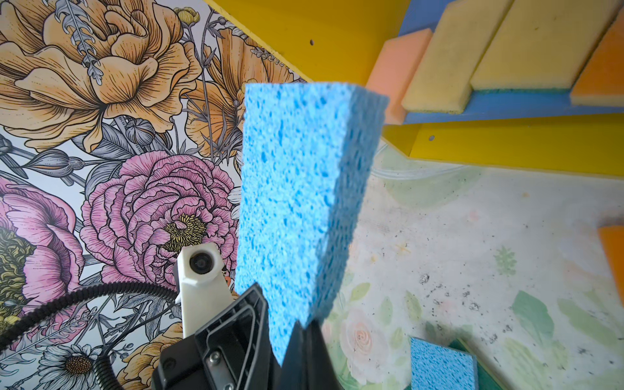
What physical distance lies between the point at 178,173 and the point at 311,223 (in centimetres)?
53.3

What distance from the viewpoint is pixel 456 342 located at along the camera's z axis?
285 mm

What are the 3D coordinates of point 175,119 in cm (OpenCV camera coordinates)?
(-29.2, -18.3, 48.7)

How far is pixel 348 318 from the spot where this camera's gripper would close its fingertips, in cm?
40.0

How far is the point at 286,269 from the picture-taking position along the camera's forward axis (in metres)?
0.093

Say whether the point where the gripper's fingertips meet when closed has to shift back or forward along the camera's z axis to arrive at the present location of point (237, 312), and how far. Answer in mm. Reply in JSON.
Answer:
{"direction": "forward", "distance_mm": 43}

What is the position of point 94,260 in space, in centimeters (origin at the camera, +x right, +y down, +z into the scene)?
(-44.9, 10.6, 46.3)

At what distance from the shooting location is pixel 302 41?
0.890 ft

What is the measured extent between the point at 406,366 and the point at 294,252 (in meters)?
0.370

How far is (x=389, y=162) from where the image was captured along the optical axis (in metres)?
0.467

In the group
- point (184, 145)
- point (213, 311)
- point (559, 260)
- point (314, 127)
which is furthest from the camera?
point (184, 145)

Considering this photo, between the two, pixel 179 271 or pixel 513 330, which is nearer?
pixel 179 271

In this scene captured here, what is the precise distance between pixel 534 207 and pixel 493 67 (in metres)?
0.180

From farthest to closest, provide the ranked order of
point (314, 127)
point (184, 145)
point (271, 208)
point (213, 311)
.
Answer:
point (184, 145)
point (213, 311)
point (271, 208)
point (314, 127)

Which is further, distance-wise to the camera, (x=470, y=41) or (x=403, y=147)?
(x=403, y=147)

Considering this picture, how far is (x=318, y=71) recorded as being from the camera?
0.291m

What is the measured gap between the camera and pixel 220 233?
0.589 meters

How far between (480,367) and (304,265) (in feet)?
1.051

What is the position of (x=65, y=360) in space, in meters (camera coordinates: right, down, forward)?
(-0.521, 0.311, 0.470)

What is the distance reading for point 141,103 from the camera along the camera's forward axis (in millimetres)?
453

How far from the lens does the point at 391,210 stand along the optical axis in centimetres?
43.5

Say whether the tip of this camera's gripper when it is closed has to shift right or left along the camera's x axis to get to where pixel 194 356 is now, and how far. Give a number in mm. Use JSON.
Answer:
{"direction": "left", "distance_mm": 77}

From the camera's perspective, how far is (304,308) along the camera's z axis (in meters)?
0.084

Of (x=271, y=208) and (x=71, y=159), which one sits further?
(x=71, y=159)

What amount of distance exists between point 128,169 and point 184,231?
0.172 meters

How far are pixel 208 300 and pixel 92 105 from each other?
18.50 inches

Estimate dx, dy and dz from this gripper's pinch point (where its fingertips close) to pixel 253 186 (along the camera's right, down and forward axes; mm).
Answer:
(-25, -60, 15)
